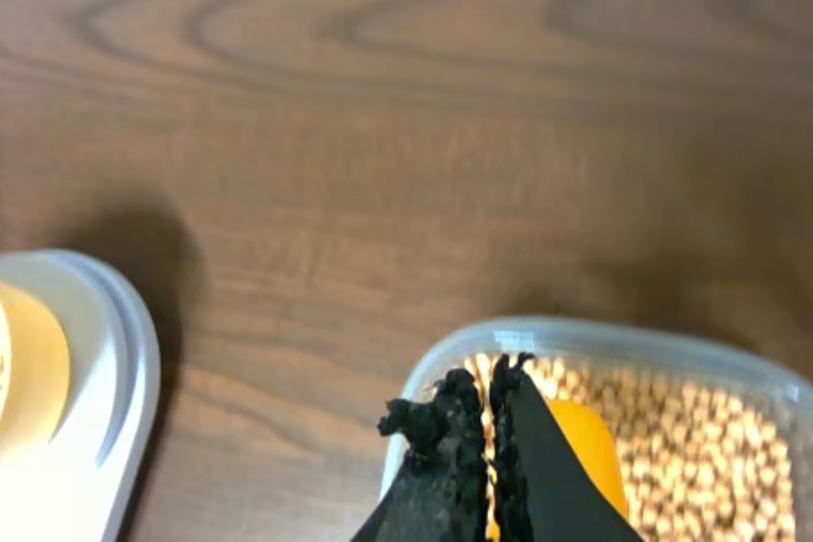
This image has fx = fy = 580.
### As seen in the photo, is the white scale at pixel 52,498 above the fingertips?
No.

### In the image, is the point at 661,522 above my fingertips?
No.

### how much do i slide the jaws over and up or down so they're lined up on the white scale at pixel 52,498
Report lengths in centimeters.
The move is 19.8 cm to the left and 16.3 cm down.

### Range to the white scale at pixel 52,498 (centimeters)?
That's 27.2 cm.

